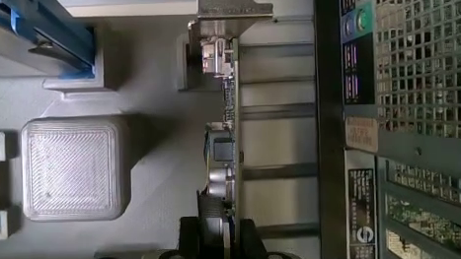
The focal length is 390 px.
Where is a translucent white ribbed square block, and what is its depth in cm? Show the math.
Pixel: (75, 164)
Endpoints: (23, 170), (130, 167)
Size in pixels = √((130 − 23)² + (170 − 167)²) = 107 px
Real size ≈ 2.9 cm
Depth = focal length × real size ÷ size in pixels = 390 × 2.9 ÷ 107 = 10.6 cm
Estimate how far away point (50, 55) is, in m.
0.17
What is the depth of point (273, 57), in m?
0.26
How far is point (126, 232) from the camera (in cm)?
24.7
